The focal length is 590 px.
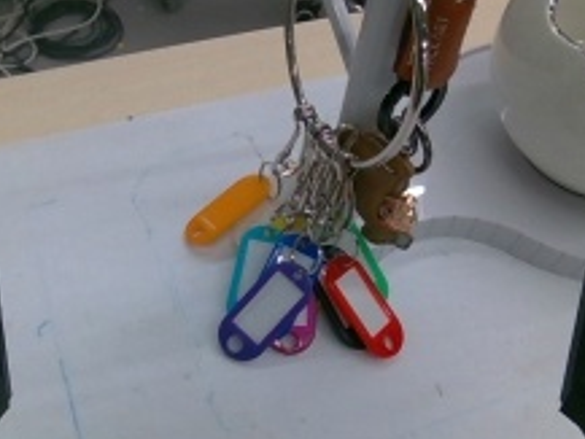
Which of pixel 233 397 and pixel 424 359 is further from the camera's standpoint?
pixel 424 359

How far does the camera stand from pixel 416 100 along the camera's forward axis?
0.612 ft

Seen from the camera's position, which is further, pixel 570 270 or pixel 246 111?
pixel 246 111

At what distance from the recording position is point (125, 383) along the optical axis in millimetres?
229

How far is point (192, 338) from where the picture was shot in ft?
0.808

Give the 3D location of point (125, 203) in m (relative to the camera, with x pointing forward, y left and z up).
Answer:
(0.286, 0.084, 0.008)

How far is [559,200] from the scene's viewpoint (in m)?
0.303

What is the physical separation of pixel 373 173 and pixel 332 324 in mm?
70

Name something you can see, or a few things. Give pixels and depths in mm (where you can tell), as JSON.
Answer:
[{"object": "tags", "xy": [297, 300], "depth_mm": 242}, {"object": "metal ring", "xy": [357, 57]}]

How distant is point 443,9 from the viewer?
177mm

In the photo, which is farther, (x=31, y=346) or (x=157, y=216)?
(x=157, y=216)

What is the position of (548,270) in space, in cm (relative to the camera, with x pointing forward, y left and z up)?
(29.2, -12.1, -2.5)

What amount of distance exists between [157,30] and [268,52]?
113.4 centimetres

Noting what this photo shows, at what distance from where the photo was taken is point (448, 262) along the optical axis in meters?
0.289

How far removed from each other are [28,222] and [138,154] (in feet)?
0.223

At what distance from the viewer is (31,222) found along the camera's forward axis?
0.272 meters

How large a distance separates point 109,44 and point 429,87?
1319 millimetres

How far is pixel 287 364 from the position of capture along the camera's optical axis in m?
0.245
